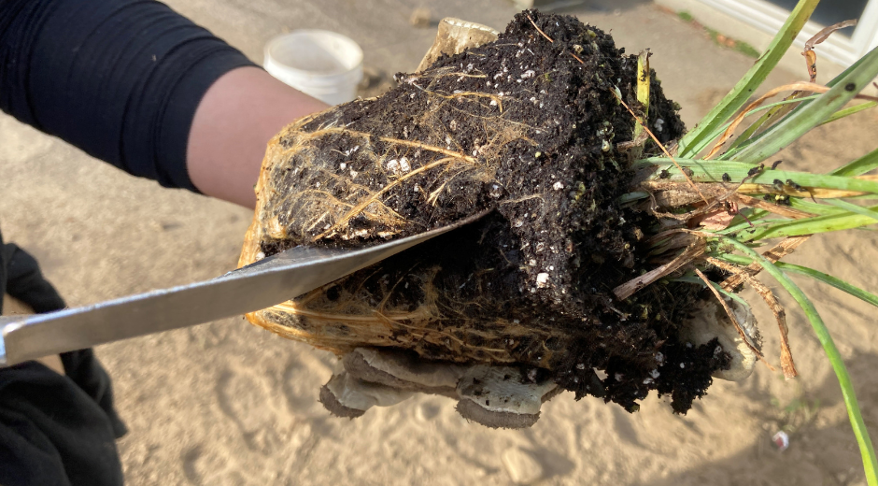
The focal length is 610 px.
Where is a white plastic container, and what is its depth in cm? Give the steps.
Position in the image: (317, 64)
Endpoints: (265, 49), (361, 78)
Apparent size = √((361 − 265)² + (78 − 49)²) = 100 px
Actual size ≈ 11.9 cm
Distance = focal length × actual size / apparent size = 610 × 11.9 / 100 = 72.6 cm
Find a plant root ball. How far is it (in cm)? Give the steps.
Position in the image: (506, 257)
Endpoints: (271, 149), (697, 291)
Apparent size = √((697 − 271)² + (291 − 149)²) = 449 px
Actual size ≈ 17.9 cm
Distance = focal length × actual size / apparent size = 610 × 17.9 / 449 = 24.3 cm
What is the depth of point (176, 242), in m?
0.636
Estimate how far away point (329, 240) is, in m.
0.244
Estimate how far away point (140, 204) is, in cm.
66.5
